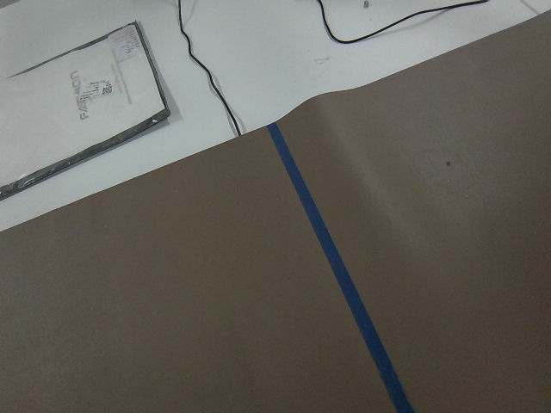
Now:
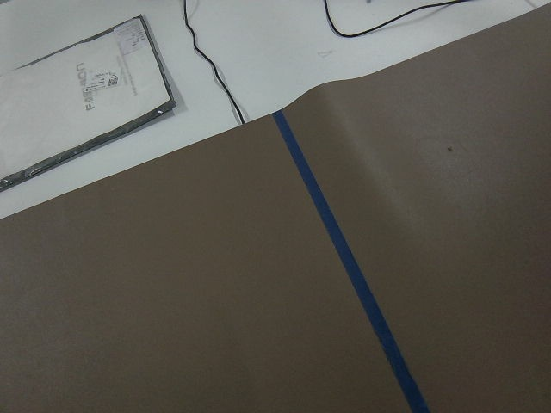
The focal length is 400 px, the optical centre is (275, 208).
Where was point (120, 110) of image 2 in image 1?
[114, 119]
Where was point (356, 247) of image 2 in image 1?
[353, 266]
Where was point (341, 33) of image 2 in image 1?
[337, 39]
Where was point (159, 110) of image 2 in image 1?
[154, 119]
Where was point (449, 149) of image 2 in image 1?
[448, 163]
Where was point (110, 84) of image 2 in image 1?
[104, 93]
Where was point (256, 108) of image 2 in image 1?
[252, 118]
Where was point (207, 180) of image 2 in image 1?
[201, 195]
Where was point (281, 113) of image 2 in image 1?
[276, 125]
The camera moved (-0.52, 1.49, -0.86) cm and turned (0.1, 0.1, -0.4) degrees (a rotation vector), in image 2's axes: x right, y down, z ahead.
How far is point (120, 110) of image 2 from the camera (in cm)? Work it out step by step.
Match in image 1: (114, 119)
Lens distortion: small
Without the rotation = (114, 119) rotated by (-0.1, -0.1, 0.4) degrees = (114, 119)
Shift in y = 119 - 110 = 9 px, too small to triangulate
Depth ≈ 60.1 cm
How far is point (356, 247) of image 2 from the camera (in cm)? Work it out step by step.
Match in image 1: (353, 266)
Lens distortion: small
Without the rotation = (353, 266) rotated by (-0.1, -0.1, 0.4) degrees = (352, 267)
Shift in y = 267 - 247 = 20 px
Pixels from centre = 267 - 208 = 59 px
Depth = (focal length × move down - pixels from centre × move ahead) / shift = (400 × 1.49 - 59 × (-0.86)) / 20 = (596 - (-50.74)) / 20 = 646.74 / 20 = 32.3 cm
